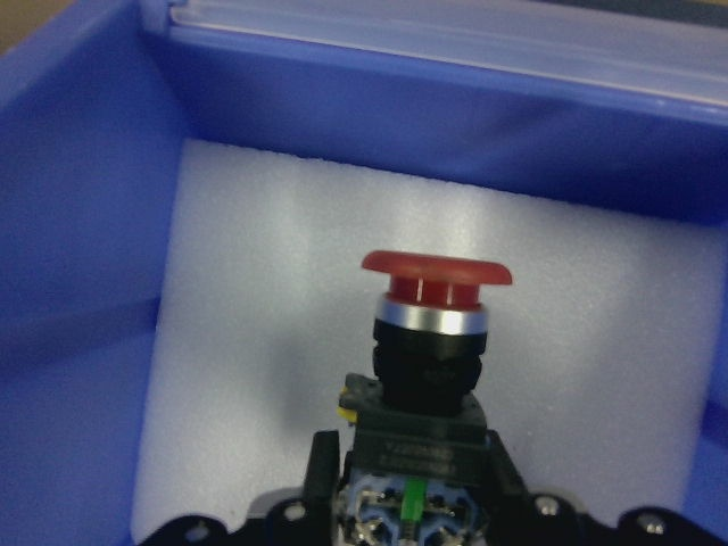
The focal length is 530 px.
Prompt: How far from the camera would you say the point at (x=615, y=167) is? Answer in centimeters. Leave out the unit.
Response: 15

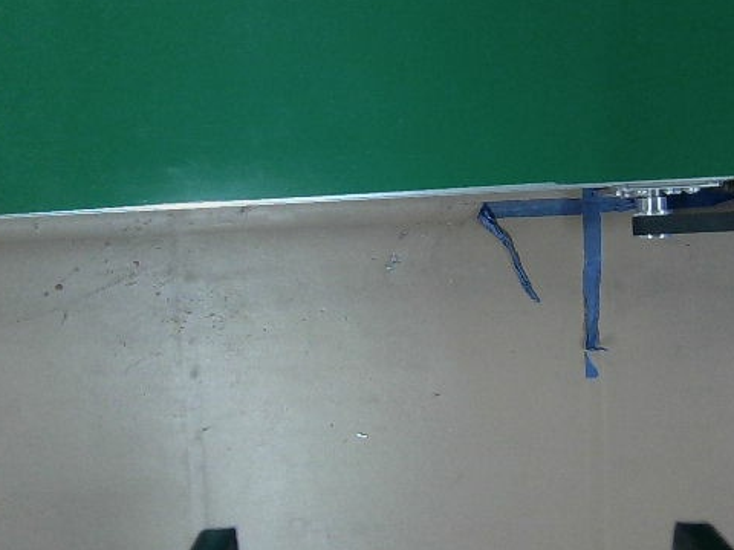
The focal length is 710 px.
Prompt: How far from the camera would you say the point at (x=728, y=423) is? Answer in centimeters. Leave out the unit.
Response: 41

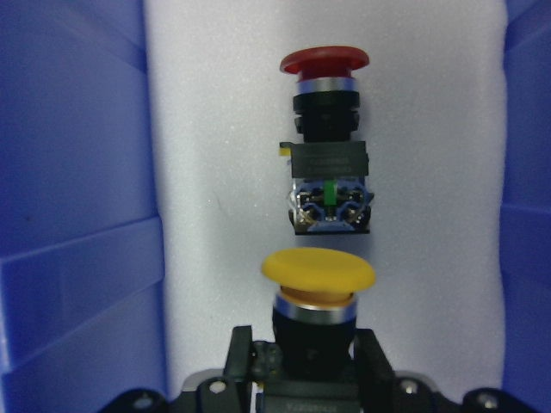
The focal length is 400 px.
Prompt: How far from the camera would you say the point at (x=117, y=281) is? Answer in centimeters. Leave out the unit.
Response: 16

